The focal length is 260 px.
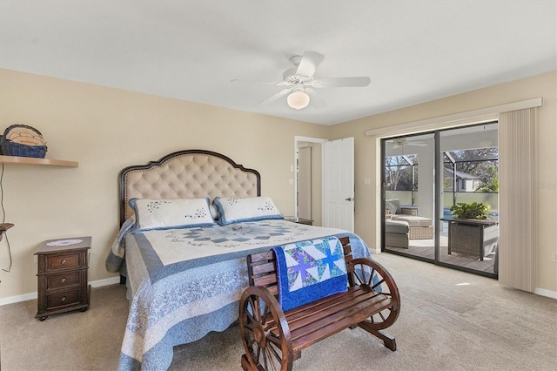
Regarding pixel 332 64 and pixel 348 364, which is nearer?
pixel 348 364

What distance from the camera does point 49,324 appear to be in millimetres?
2301

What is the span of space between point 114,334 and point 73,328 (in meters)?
0.41

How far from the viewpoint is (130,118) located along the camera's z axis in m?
3.37

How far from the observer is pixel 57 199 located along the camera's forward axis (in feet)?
9.64

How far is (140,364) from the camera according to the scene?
1.48 meters

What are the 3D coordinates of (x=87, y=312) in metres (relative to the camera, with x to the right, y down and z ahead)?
(-1.83, 1.22, 2.52)

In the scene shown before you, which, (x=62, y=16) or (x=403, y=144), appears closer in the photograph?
(x=62, y=16)

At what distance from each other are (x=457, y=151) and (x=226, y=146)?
351 cm

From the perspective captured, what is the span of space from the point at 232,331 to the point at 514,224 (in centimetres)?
333

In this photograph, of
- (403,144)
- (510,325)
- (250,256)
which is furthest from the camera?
(403,144)

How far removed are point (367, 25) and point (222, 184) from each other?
2.79 metres

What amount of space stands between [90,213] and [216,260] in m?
2.21

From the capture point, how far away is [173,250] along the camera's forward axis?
2.04 meters

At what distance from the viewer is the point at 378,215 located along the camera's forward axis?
184 inches

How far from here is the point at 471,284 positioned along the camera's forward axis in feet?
10.6

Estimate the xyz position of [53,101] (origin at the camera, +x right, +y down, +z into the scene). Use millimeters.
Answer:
(-2508, -936, 2930)

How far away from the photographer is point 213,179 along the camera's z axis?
12.9 feet

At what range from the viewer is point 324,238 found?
92.3 inches

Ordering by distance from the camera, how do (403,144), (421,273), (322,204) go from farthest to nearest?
1. (322,204)
2. (403,144)
3. (421,273)

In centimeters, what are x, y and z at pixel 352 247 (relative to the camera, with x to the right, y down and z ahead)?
(71, 60, 252)

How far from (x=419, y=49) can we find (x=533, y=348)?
2.55m

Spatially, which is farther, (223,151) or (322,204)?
(322,204)
